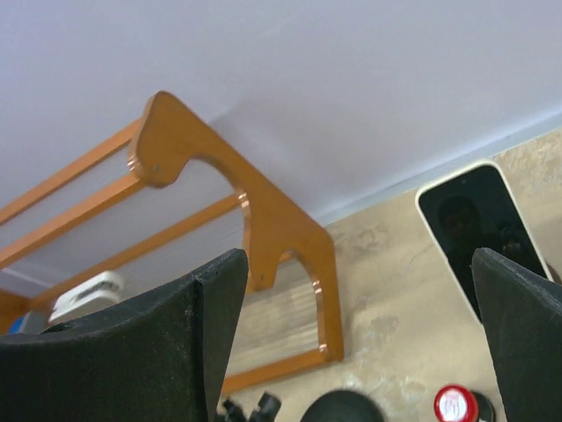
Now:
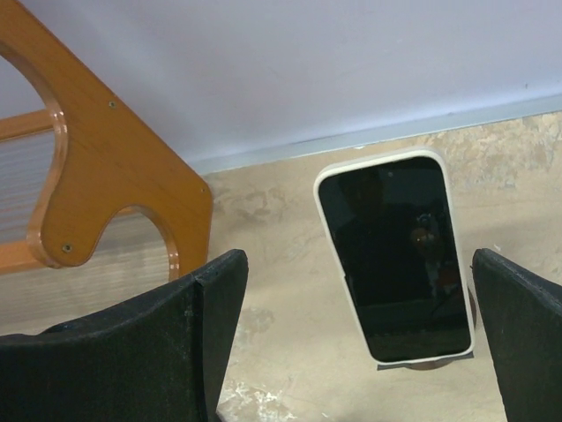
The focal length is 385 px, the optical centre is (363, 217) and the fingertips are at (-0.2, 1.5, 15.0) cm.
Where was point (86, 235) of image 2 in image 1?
[269, 269]
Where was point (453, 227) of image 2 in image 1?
[524, 224]
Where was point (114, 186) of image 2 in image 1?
[277, 237]
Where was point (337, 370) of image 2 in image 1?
[457, 351]
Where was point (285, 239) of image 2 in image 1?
[395, 261]
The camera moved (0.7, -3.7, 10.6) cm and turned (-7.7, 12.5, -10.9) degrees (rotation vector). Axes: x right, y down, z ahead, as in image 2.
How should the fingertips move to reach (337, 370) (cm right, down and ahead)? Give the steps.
Same point in image 1: (457, 351)
Lens distortion: small
Corrected for the turn = (457, 351) rotated by (7.7, -12.5, 10.9) degrees = (349, 300)
Disparity in y = 300 - 370 = -70 px
Pixels from centre = 300 - 217 = 83 px
Depth = (focal length · move down - pixels from centre · move ahead) / disparity = (385 · (-3.7) - 83 · 10.6) / (-70) = (-1424.5 - 879.8) / (-70) = -2304.3 / (-70) = 32.9 cm
Right of the camera = (x - centre x) · depth / focal length = (337 - 363) · 32.9 / 385 = -2.2 cm
Down from the camera = (y - centre y) · depth / focal length = (370 - 217) · 32.9 / 385 = 13.1 cm
Offset = (right, down, depth) - fingertips = (-2.2, 13.1, 32.9) - (-0.2, 1.5, 15.0) = (-2.0, 11.6, 17.9) cm
Would closing now pinch that exact spot? no
